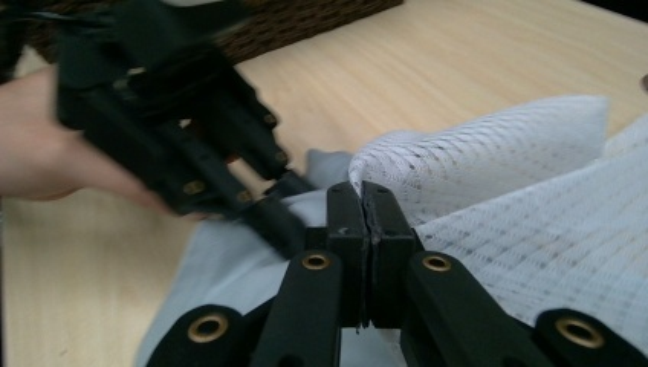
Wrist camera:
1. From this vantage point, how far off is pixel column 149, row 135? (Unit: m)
0.135
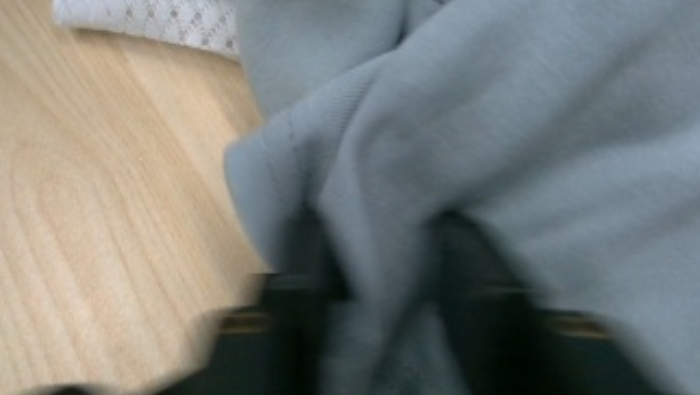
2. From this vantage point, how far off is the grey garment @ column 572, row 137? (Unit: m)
0.097
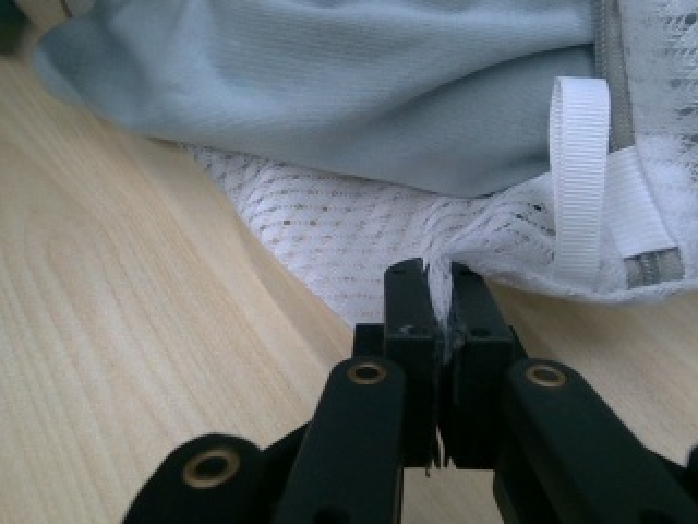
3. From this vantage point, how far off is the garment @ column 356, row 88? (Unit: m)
0.112
